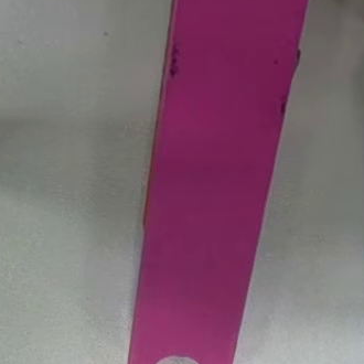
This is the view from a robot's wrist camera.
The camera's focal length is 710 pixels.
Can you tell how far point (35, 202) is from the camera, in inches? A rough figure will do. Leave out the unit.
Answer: 5
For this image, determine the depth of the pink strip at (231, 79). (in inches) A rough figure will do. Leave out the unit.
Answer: 4
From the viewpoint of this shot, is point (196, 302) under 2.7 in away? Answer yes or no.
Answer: no
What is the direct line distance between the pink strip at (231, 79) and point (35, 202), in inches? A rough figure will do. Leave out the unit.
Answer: 2
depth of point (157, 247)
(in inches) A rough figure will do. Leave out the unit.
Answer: 5
